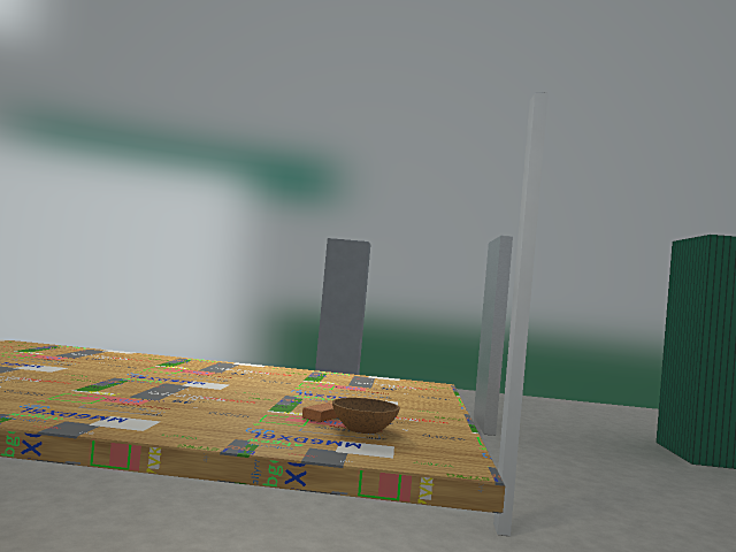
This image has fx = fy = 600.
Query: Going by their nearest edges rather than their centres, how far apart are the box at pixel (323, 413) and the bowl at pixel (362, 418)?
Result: 20 millimetres
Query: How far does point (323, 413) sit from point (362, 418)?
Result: 83 millimetres
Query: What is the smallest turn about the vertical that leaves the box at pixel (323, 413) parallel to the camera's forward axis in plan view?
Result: 31 degrees
